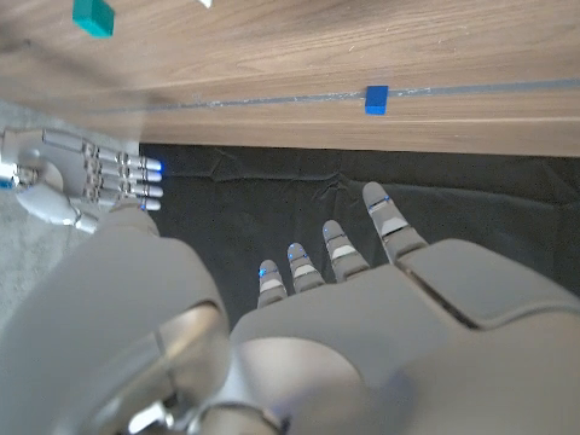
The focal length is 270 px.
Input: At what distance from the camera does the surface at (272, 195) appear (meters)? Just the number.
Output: 0.720
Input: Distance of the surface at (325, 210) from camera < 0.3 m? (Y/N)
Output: N.
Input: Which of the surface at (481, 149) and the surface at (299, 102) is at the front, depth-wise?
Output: surface at (299, 102)
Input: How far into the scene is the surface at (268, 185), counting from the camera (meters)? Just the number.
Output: 0.729
